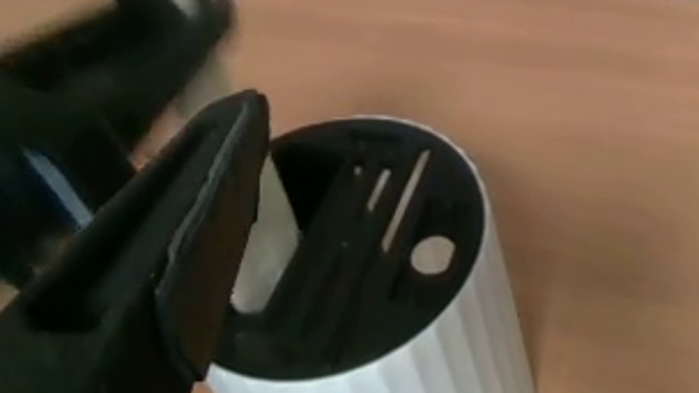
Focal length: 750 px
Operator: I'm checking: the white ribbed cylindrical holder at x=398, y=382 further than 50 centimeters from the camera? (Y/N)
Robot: N
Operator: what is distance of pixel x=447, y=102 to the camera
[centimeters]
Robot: 70 centimeters from the camera.
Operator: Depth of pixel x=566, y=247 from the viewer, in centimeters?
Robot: Its depth is about 55 centimeters.
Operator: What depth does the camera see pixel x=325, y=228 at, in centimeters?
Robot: It's about 34 centimeters away.
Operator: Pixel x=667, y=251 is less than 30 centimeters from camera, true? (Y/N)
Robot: N
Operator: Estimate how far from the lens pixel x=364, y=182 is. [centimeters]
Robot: I'd estimate 36 centimeters.
